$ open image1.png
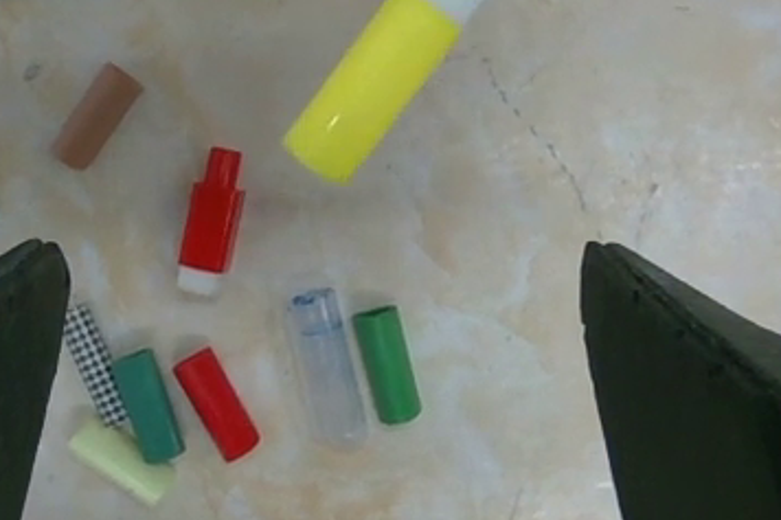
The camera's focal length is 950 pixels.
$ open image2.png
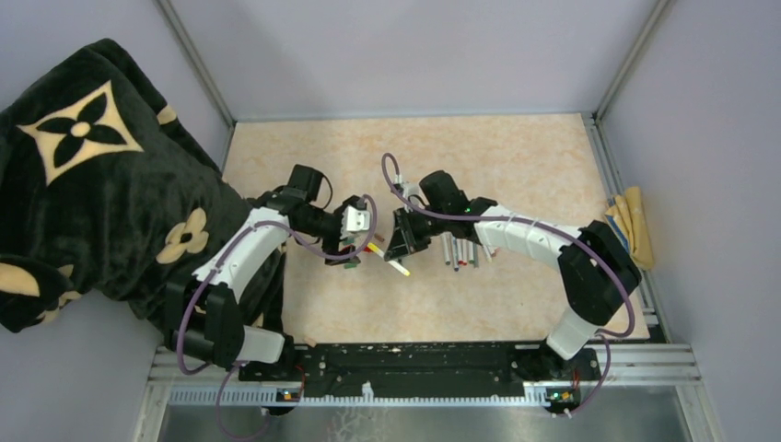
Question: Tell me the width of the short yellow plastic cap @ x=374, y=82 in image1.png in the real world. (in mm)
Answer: Something like 12 millimetres.

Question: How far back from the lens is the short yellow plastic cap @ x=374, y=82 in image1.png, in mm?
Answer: Depth: 139 millimetres.

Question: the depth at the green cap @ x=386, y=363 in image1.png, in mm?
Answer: It's 255 millimetres away.

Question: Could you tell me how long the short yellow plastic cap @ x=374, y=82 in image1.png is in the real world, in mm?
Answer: About 30 millimetres.

